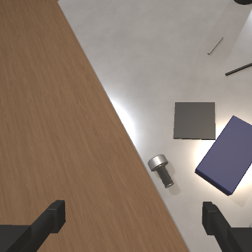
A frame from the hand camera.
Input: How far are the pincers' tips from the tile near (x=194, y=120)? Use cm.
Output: 22.8 cm
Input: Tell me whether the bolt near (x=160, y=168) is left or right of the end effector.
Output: Right
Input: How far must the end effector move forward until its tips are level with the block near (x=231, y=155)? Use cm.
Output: 13.7 cm
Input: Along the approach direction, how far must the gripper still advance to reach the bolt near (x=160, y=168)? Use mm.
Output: 156 mm
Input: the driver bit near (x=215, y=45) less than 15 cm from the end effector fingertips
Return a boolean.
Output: False
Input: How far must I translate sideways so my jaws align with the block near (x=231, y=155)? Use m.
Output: Right: 0.131 m
